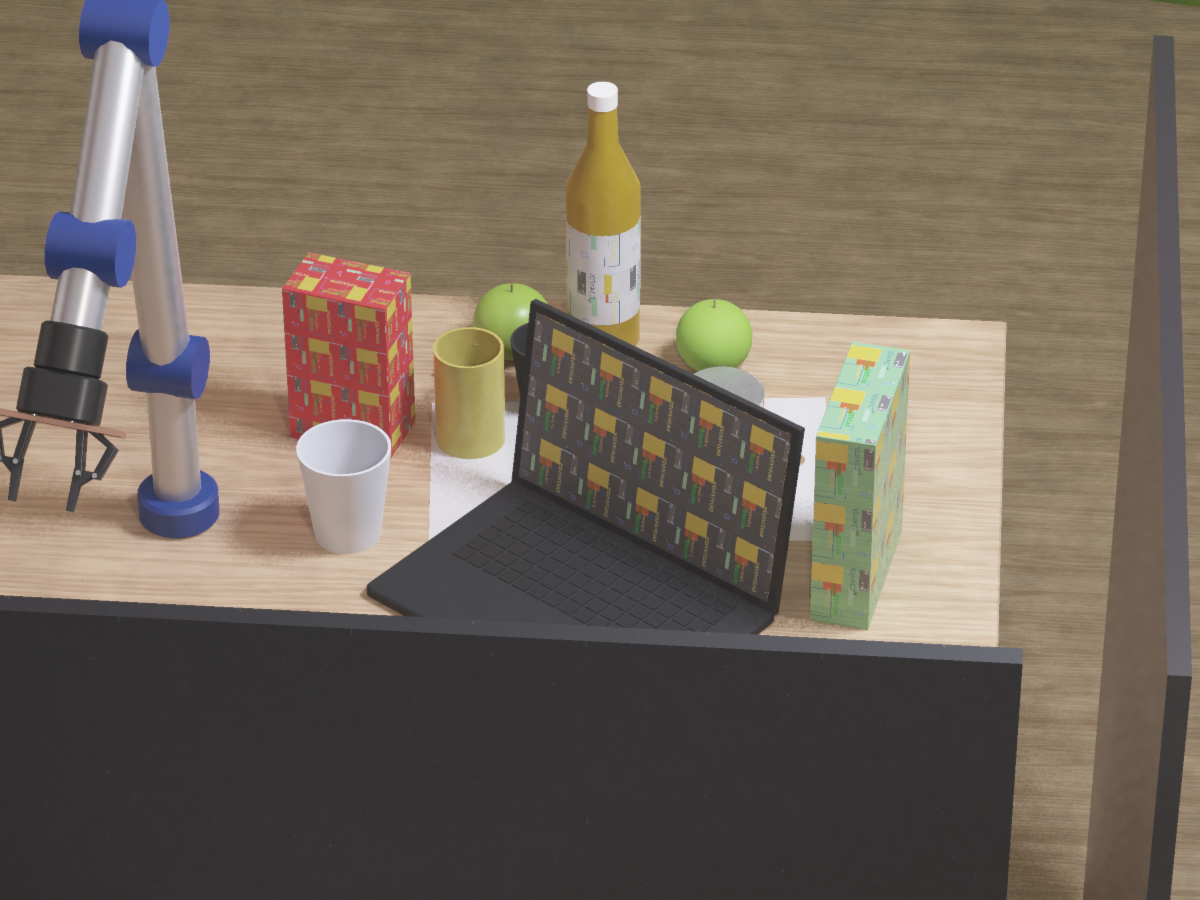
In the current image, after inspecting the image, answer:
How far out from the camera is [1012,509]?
228.80 inches

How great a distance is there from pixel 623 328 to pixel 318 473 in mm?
458

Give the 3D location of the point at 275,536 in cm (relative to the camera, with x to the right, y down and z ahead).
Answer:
(-31.8, 8.5, 438.2)

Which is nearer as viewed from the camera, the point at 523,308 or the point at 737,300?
the point at 523,308

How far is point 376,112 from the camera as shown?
658.7 centimetres

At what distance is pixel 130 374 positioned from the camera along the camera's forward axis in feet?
14.034

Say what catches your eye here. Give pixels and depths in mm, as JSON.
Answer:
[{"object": "box", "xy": [859, 485], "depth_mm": 4162}, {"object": "mug", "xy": [469, 393], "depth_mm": 4432}]

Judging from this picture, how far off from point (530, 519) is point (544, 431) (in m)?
0.087

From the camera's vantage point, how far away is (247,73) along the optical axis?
6.675m

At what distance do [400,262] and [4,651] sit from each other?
2.565m

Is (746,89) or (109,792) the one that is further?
(746,89)

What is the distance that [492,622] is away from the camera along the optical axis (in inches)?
146.17

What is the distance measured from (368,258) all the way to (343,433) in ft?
6.357

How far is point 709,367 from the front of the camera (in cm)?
456.5

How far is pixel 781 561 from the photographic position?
423.4 cm

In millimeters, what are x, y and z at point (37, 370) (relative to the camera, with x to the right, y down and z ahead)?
(-496, -70, 3944)

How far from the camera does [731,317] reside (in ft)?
14.957
